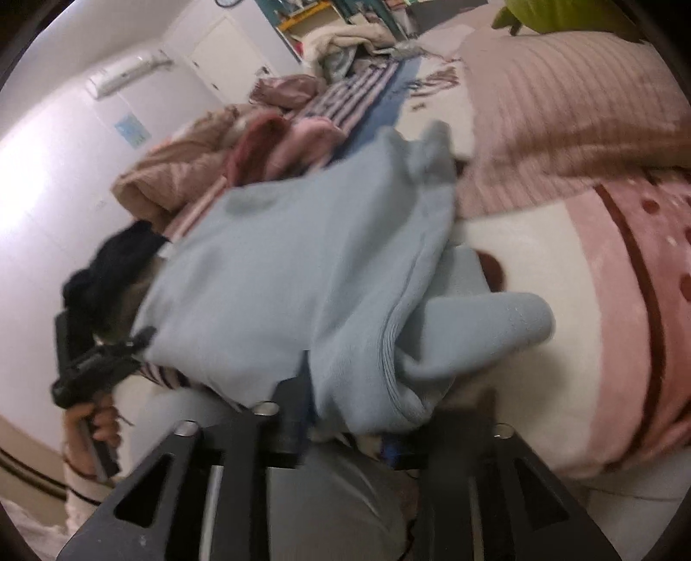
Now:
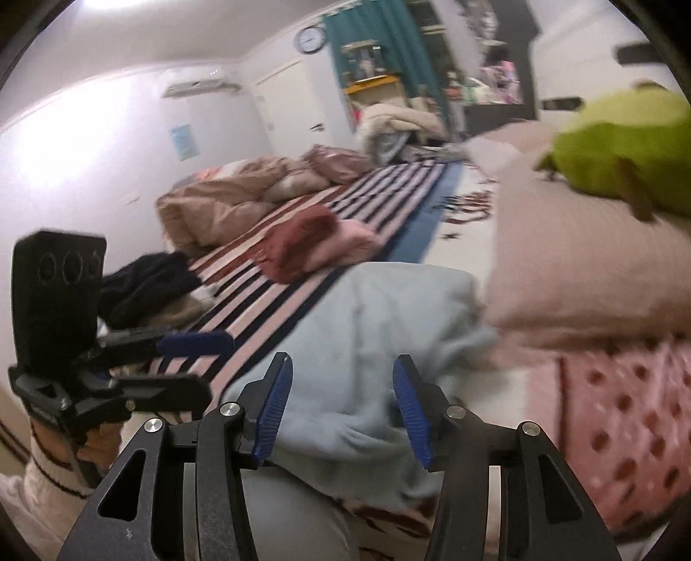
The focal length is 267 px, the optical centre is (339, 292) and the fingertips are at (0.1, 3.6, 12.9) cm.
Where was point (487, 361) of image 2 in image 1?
[504, 199]
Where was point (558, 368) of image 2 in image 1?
[601, 197]
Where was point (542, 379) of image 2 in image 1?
[590, 211]
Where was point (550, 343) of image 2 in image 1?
[577, 169]
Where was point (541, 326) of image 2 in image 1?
[557, 146]
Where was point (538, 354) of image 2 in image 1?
[567, 182]
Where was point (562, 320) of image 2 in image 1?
[583, 135]
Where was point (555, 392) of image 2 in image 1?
[614, 225]
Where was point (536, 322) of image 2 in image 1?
[550, 141]
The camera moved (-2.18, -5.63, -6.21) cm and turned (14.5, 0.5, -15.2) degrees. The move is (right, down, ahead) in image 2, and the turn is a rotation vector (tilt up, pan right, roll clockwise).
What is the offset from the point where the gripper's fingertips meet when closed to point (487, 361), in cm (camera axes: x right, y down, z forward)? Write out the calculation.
Match in image 1: (504, 199)
Lens distortion: too large to triangulate
Depth ≈ 20.7 cm
Right of the camera ≈ 13.3 cm
Down from the camera ≈ 6.2 cm
From the fingertips = (right, down, depth) - fingertips = (13.3, 6.2, 20.7) - (0.1, 3.6, 12.9) = (13.2, 2.6, 7.8) cm
If I closed now, would that point be between the fingertips? no
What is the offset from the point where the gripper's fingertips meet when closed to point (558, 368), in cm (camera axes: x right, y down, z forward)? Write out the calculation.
Match in image 1: (601, 197)
Lens distortion: too large to triangulate
Depth ≈ 16.6 cm
Right of the camera ≈ 19.0 cm
Down from the camera ≈ 6.6 cm
From the fingertips = (right, down, depth) - fingertips = (19.0, 6.6, 16.6) - (0.1, 3.6, 12.9) = (18.9, 3.0, 3.7) cm
If I closed now, would that point be between the fingertips? no
